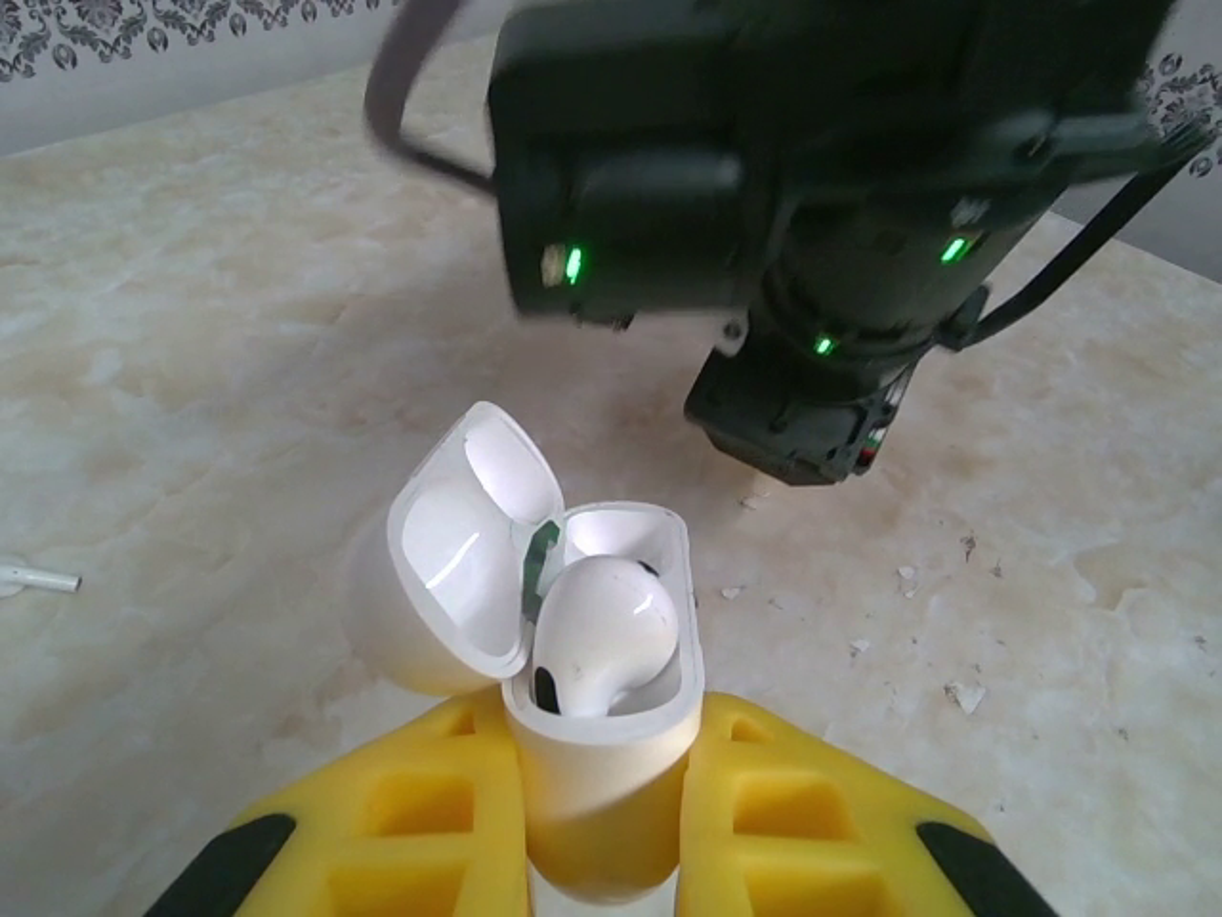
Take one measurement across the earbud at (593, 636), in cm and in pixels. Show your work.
Physical size ≈ 1.5 cm
Opposite edges: (535, 636), (676, 636)
Apparent size = 676 - 535 = 141 px
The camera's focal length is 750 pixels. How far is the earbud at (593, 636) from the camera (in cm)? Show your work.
Depth = focal length · physical size / apparent size = 750 · 1.5 / 141 = 8.0 cm
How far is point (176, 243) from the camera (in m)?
0.421
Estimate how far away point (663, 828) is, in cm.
7.8
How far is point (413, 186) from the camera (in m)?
0.495
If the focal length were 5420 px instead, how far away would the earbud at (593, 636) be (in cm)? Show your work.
Depth = focal length · physical size / apparent size = 5420 · 1.5 / 141 = 57.7 cm
